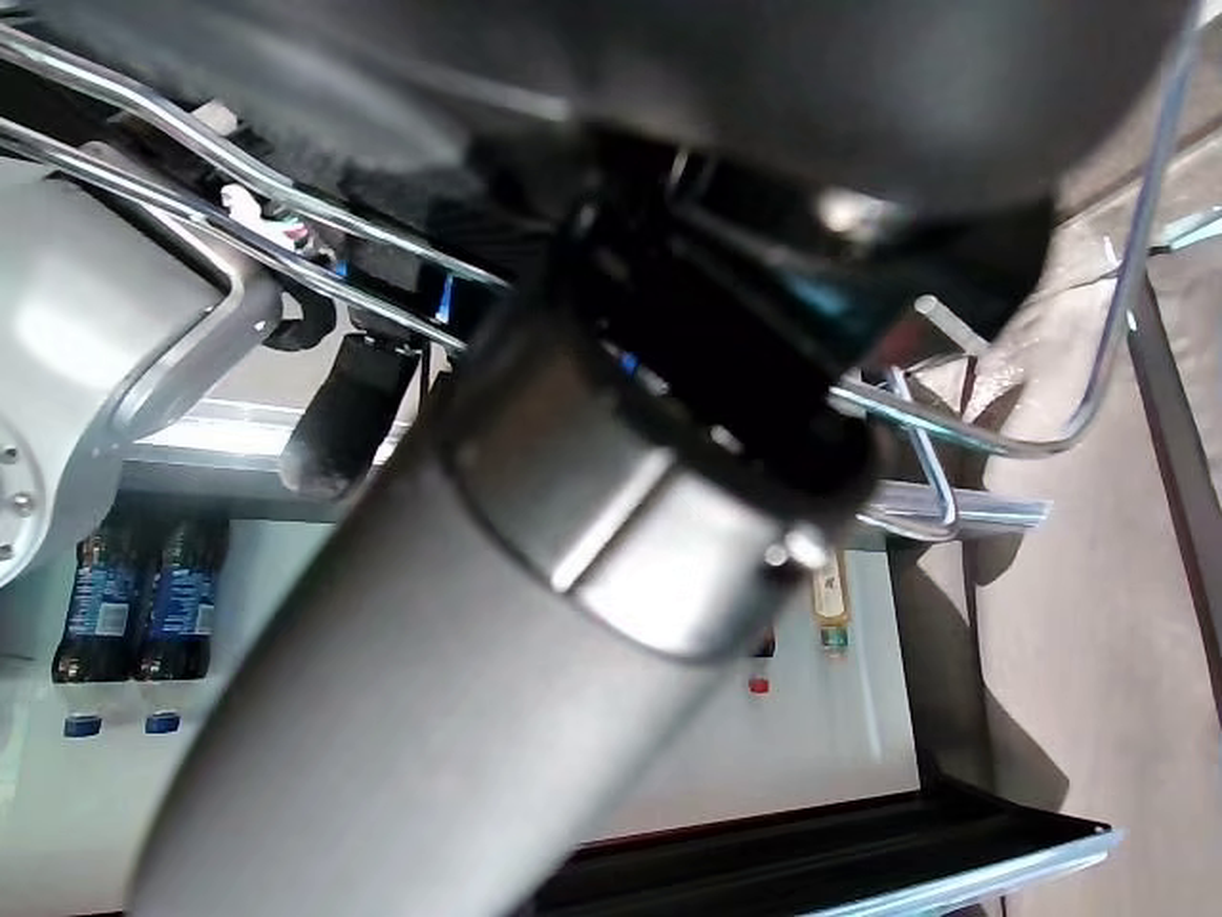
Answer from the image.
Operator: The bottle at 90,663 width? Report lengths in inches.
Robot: 2.4
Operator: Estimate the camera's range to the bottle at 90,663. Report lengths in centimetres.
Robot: 54.8
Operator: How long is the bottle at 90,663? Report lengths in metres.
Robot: 0.217
